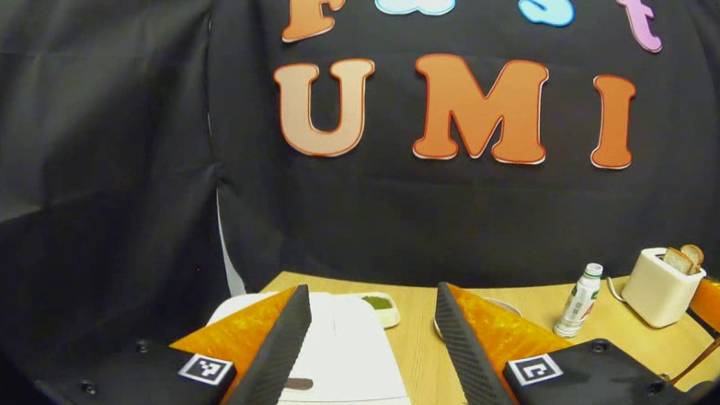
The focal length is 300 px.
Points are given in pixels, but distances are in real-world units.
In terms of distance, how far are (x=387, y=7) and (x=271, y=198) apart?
2.713ft

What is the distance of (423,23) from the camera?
0.669 m

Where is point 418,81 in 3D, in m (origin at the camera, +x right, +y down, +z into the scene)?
(0.158, -0.367, 0.718)

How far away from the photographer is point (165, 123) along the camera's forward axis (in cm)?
76.3

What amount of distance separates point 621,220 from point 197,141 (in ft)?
4.658

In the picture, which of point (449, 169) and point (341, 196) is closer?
point (449, 169)

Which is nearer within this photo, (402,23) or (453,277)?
(402,23)

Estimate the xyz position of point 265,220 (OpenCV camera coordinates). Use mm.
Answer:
(-359, 83, 1079)

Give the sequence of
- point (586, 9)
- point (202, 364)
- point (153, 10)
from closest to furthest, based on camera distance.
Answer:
point (202, 364)
point (586, 9)
point (153, 10)

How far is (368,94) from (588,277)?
756 millimetres

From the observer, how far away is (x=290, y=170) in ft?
3.101

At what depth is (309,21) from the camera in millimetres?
784

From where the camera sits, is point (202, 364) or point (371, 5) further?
point (371, 5)

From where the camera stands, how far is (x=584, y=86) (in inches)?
22.31

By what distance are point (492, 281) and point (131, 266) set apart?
1078 millimetres

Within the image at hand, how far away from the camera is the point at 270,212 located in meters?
1.058

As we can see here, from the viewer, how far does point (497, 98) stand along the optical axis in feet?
2.150

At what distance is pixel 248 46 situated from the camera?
0.894 m

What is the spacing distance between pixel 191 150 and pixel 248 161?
220 millimetres

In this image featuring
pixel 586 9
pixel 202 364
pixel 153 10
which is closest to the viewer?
pixel 202 364

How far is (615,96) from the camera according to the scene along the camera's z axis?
0.533 m

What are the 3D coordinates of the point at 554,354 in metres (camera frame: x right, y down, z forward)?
(0.061, 0.059, 0.068)

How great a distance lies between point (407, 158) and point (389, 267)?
1.259 feet
